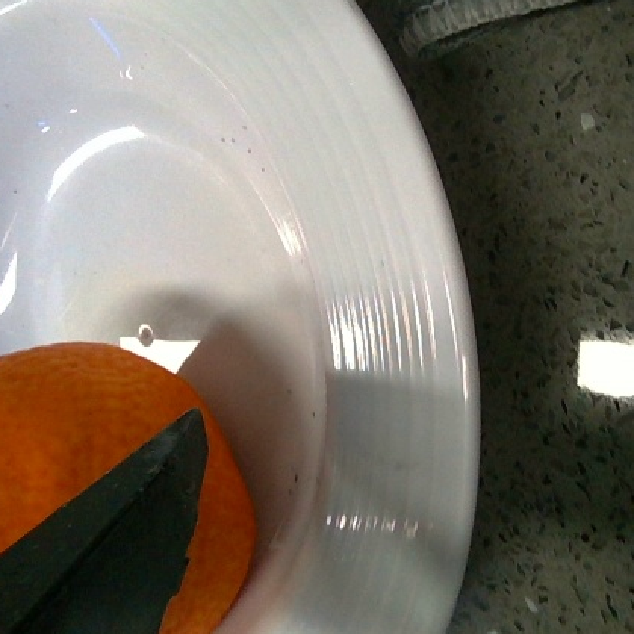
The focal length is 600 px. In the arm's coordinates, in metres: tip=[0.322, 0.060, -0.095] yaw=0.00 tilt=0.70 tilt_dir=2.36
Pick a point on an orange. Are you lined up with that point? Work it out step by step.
Orange: pixel (31, 481)
Going straight down, the gripper lands at: (439, 425)
Gap right in the image: about -0.059 m
Gap up in the image: about -0.011 m
Image right, in the arm's axes = (cos(yaw), sin(yaw)) = (cos(0.00), sin(0.00)) = (1.000, 0.000)
Image up, in the arm's axes = (-sin(yaw), cos(yaw)) = (0.000, 1.000)
Move = gap right * image right + gap up * image up = -0.059 * (1.000, 0.000) + (-0.011) * (0.000, 1.000) = (-0.059, -0.011) m
Target = tip + move = (0.322, 0.060) + (-0.059, -0.011) = (0.263, 0.049) m
Distance to move = sqrt((-0.059)^2 + (-0.011)^2) = 0.060 m
Lined up (within 0.02 m)? 0.060 >= 0.02, so no
